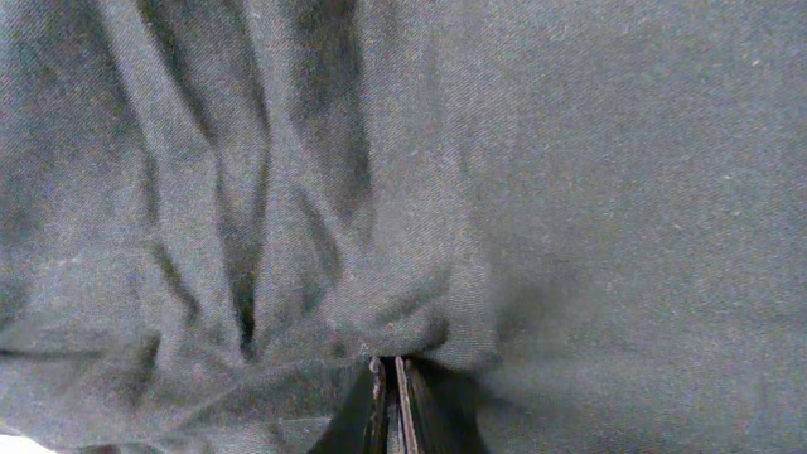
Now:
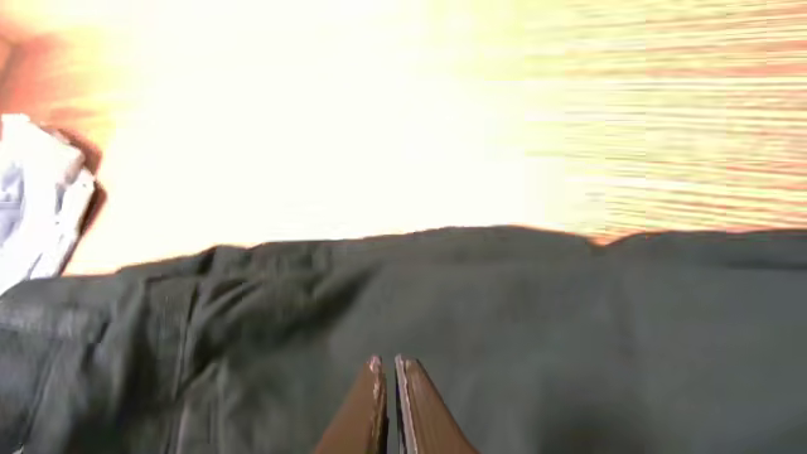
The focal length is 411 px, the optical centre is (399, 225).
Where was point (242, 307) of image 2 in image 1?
out of view
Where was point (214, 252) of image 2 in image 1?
out of view
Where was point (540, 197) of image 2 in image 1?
out of view
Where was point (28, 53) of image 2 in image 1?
out of view
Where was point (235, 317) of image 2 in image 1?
out of view
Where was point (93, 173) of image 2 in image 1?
out of view
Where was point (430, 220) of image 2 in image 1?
out of view
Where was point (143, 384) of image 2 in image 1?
out of view
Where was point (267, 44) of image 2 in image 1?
out of view
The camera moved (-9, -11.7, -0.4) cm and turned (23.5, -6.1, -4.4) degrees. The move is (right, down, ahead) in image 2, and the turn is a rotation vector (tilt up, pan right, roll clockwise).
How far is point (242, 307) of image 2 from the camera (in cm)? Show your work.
Match in image 1: out of view, so can't triangulate
Estimated depth ~ 21.2 cm
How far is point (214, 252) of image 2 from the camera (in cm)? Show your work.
Match in image 1: out of view, so can't triangulate
Estimated depth ~ 24.7 cm
